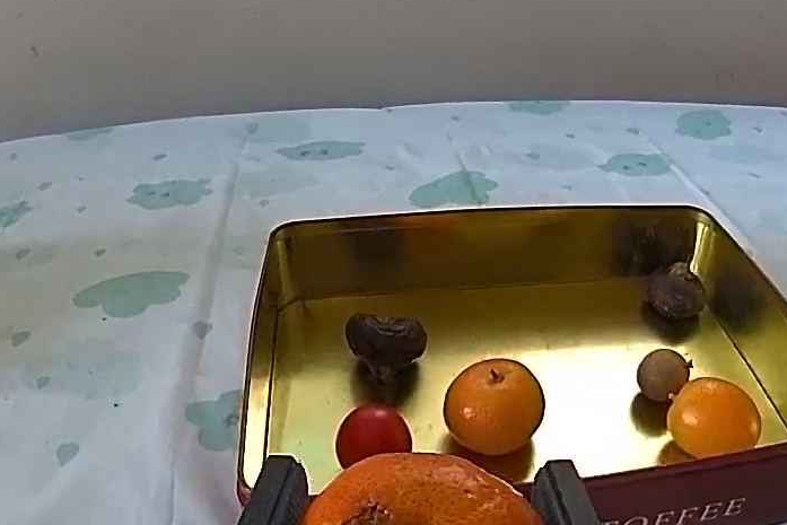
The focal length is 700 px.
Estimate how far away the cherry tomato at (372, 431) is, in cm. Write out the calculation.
Real size: about 2.8 cm
Opposite edges: (335, 441), (405, 423)
Size in pixels = sqrt((405 - 335)^2 + (441 - 423)^2) = 72 px
Distance = focal length * real size / size in pixels = 700 * 2.8 / 72 = 27.2 cm
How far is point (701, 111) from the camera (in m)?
0.62
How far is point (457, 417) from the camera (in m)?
0.28
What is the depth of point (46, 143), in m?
0.57
